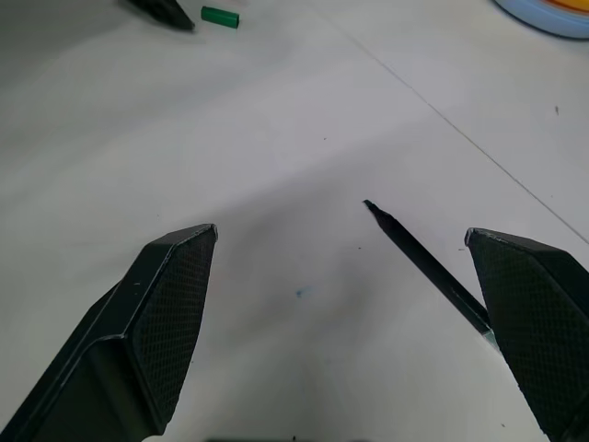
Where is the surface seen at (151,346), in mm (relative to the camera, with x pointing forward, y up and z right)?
(64, -22, -25)

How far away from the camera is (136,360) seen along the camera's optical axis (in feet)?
0.196

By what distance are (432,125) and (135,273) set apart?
320 millimetres

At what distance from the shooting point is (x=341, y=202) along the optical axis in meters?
0.261

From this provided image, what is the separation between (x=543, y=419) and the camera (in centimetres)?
7.1

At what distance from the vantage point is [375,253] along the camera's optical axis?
0.241m

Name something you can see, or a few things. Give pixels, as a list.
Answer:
- marker [425, 263]

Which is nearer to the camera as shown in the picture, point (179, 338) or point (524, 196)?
point (179, 338)

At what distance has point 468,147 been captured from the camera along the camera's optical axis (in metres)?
0.322

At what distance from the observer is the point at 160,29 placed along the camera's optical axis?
0.321 m

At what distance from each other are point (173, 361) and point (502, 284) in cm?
7.6

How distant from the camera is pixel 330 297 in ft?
0.709

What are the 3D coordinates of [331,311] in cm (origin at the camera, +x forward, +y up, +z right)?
(21.1, -5.3, 2.4)

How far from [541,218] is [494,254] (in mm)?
254

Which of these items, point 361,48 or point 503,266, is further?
point 361,48

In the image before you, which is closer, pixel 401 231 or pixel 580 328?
pixel 580 328

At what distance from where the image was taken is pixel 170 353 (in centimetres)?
7.1
